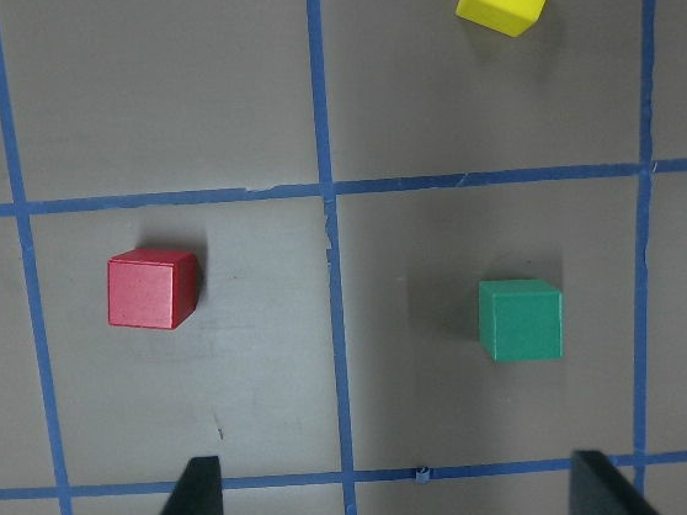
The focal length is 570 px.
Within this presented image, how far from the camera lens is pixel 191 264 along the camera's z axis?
0.441m

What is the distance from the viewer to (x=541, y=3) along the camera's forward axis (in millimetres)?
372

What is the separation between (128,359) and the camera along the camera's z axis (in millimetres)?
465

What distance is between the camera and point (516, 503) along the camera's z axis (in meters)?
0.478

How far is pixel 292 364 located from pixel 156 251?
0.139 m

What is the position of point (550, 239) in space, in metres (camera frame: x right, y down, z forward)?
(0.161, -0.014, 0.444)

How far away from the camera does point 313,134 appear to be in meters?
0.435

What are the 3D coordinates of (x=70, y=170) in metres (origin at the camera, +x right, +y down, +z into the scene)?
(-0.211, -0.067, 0.443)

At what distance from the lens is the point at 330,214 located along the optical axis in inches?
17.49

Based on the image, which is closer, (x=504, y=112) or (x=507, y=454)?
(x=504, y=112)

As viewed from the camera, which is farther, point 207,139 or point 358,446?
point 358,446

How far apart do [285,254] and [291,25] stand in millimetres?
171

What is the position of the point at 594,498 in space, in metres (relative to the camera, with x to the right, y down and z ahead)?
(0.057, 0.055, 0.129)

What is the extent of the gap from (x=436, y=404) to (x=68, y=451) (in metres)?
0.310

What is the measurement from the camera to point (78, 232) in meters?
0.450

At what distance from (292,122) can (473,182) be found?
14.6 cm

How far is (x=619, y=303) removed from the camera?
1.479ft

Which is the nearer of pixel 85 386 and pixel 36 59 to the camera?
pixel 36 59

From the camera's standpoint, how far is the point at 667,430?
466 mm

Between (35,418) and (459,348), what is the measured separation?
35.5cm

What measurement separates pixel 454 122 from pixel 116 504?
1.381 feet
